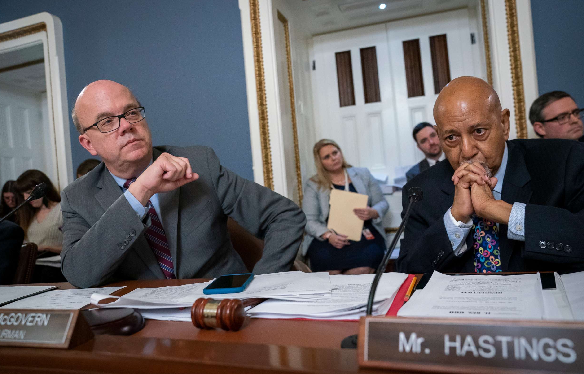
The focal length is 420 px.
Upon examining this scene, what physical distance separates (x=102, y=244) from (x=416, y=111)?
3.64 meters

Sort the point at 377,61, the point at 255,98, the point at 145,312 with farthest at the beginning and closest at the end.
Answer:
the point at 377,61, the point at 255,98, the point at 145,312

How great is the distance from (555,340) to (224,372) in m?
0.38

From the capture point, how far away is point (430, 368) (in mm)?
455

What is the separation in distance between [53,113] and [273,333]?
13.2 ft

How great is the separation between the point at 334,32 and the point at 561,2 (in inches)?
84.2

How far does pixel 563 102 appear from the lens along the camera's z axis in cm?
251

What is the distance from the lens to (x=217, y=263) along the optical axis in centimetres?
145

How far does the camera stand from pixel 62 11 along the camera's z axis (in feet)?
13.0

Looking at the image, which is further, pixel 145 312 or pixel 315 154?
pixel 315 154

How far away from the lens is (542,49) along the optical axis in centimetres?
286

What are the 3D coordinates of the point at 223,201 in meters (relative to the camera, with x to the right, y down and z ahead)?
(-0.24, 0.05, 1.50)

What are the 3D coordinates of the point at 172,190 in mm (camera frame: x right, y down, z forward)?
(-389, 11, 1363)

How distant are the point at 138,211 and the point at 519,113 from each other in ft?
8.62

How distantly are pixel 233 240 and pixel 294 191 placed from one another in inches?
78.4

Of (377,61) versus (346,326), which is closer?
(346,326)

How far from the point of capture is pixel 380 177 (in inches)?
164

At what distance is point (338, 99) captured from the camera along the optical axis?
442cm

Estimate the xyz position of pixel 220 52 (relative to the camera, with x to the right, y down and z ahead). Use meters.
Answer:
(-0.60, -1.13, 3.51)

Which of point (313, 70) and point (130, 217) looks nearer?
point (130, 217)

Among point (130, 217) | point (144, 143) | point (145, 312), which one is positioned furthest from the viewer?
point (144, 143)

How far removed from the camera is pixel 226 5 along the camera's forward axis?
349 cm

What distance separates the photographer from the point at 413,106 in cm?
421
